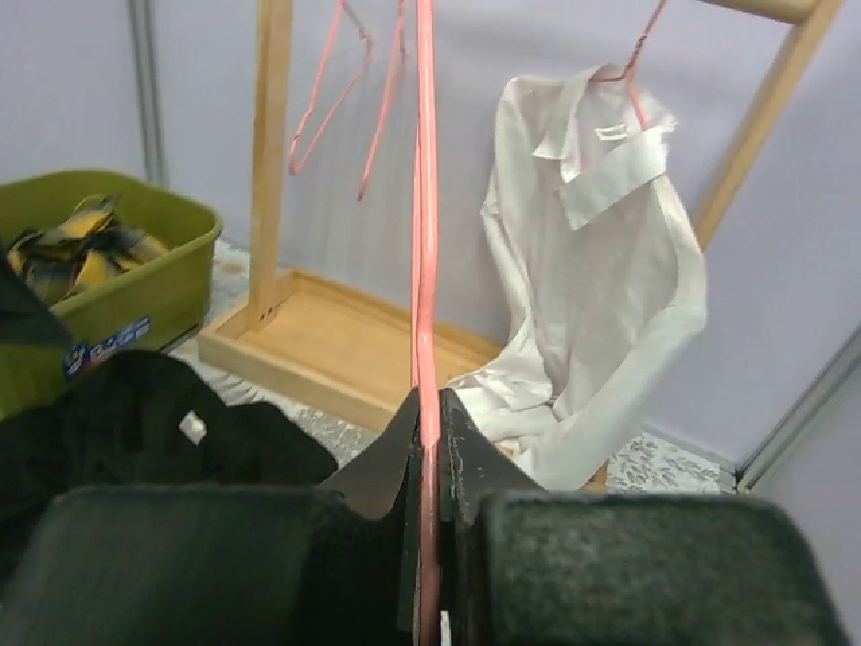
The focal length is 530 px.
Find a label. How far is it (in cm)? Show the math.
Pixel: (85, 355)
Edge pixels: (63, 367), (149, 318)
Size in the image = sqrt((149 - 63)**2 + (367 - 318)**2) = 99 px
Actual size ~ 11.6 cm
Distance = focal length * actual size / size in the image = 530 * 11.6 / 99 = 62.1 cm
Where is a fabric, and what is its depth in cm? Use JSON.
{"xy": [596, 252], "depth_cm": 57.6}
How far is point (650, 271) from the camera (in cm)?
49.0
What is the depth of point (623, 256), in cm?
52.6
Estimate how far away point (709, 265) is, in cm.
71.0
